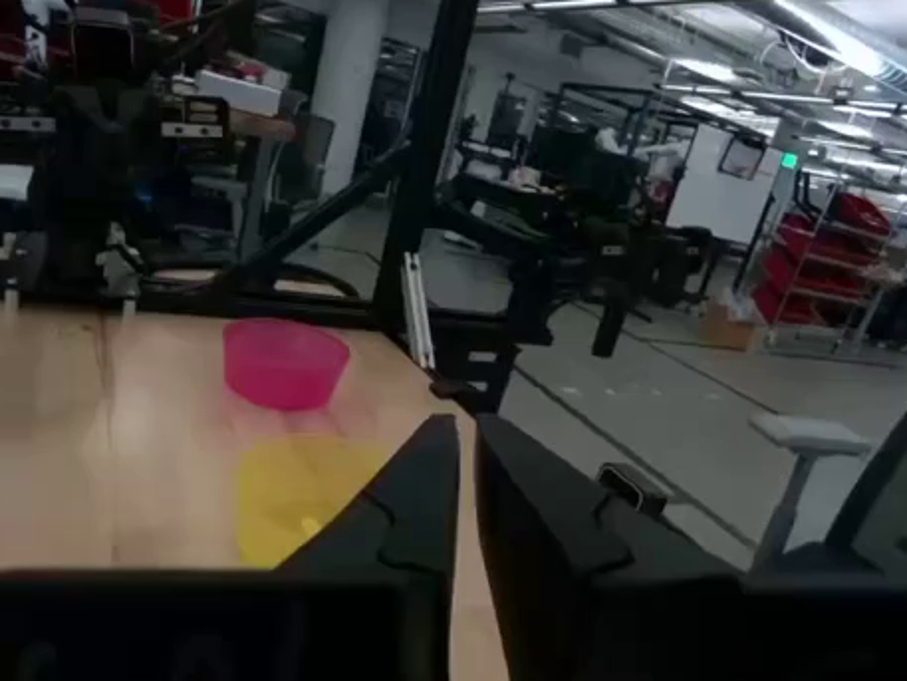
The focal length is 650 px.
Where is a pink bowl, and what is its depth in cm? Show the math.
Position in the image: (286, 360)
Endpoints: (225, 365), (346, 365)
Span in the image = 346 - 225 = 121 px
Actual span ≈ 10.8 cm
Depth = focal length · actual span / span in the image = 650 · 10.8 / 121 = 58.0 cm
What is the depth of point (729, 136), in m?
4.651
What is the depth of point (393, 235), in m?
0.823
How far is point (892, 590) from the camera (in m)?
0.035
